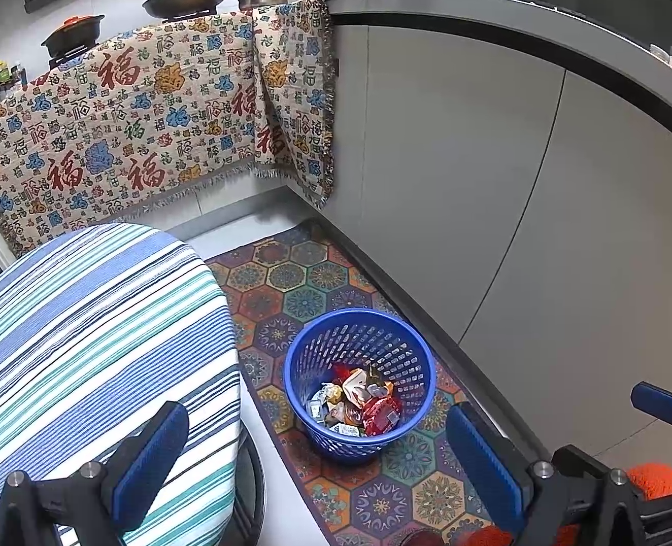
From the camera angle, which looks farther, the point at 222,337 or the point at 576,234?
the point at 576,234

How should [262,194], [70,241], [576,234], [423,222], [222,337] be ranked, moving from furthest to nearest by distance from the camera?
[262,194] → [423,222] → [70,241] → [576,234] → [222,337]

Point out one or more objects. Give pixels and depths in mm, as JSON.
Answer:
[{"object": "blue-and-teal striped cloth", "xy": [67, 355], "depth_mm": 257}, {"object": "patterned hexagon rug", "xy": [300, 284], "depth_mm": 954}, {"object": "blue perforated plastic basket", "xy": [346, 445], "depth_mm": 423}, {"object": "grey cabinet fronts", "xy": [448, 162], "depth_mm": 509}, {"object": "patterned throw", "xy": [134, 131], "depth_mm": 706}]

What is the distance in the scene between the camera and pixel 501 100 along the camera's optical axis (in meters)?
0.361

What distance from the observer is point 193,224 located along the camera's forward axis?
1072 millimetres

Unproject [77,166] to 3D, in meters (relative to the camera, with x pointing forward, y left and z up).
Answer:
(0.646, 0.735, 0.346)

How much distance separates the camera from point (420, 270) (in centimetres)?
71.0

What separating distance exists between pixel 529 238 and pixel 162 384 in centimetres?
52.2

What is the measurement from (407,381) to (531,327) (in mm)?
255

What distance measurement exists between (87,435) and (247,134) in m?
0.967

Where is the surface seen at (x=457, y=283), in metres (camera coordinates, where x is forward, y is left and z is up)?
(0.614, -0.250, -0.017)

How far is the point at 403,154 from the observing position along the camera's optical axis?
0.602m

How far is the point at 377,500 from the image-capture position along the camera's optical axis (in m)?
0.490

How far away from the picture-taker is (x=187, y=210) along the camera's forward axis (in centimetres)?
101.5

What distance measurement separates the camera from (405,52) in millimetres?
457

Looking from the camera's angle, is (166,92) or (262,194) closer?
(166,92)

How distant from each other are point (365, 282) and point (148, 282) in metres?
0.702

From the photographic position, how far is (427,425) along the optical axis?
61.2 centimetres
